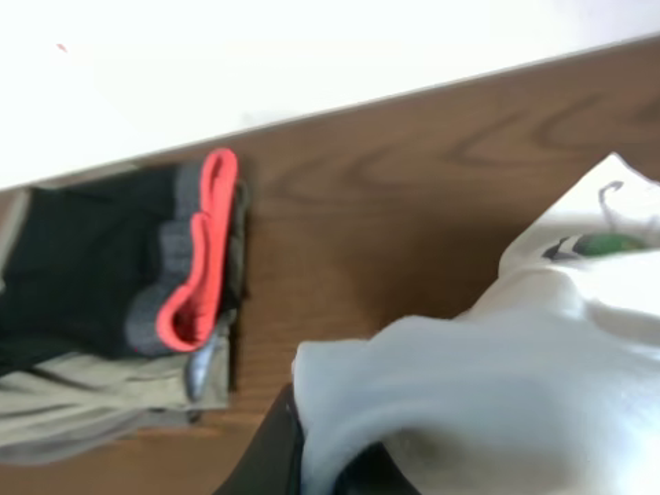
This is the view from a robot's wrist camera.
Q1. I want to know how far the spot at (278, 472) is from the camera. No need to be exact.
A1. 6 cm

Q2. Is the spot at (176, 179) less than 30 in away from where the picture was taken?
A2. yes

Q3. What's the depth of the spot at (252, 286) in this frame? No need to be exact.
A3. 46 cm

